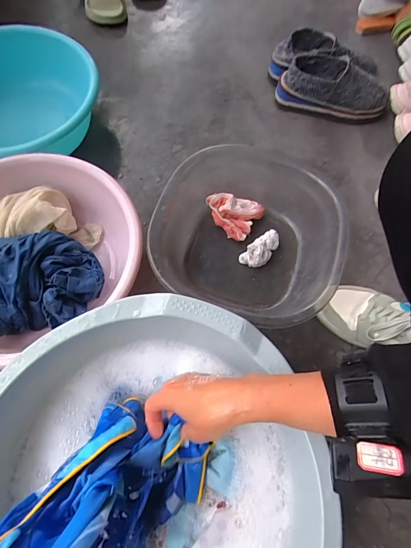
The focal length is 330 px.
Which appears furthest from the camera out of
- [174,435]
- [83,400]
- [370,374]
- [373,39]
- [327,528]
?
[373,39]

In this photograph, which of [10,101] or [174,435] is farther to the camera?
[10,101]

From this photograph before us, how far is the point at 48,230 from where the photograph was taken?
534 millimetres

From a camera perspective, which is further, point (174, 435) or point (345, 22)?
point (345, 22)

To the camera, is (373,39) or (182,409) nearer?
(182,409)

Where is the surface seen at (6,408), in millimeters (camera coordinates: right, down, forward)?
(-231, 157, 381)

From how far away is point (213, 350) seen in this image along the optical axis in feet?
1.430

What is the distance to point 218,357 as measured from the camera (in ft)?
1.435

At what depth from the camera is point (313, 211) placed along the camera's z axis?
59.6 centimetres

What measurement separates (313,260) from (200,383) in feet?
1.044

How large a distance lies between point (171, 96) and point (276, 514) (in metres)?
0.781

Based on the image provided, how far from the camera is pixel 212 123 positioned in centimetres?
72.8

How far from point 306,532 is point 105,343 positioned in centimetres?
30.1

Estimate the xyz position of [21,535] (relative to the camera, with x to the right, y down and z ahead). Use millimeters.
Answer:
(-144, 204, 255)

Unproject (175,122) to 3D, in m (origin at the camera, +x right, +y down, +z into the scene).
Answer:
(-0.066, -0.329, 0.711)

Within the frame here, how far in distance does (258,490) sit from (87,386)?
0.244 metres

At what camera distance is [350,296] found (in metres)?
0.539

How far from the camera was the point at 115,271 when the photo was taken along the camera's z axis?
59.1 centimetres

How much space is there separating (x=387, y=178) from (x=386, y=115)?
1.912 feet

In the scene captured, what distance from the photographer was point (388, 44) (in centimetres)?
85.4

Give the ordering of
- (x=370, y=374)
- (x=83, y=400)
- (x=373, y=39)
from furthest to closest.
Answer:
1. (x=373, y=39)
2. (x=83, y=400)
3. (x=370, y=374)

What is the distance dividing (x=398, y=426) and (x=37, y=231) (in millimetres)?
536

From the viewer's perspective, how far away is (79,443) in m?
0.392
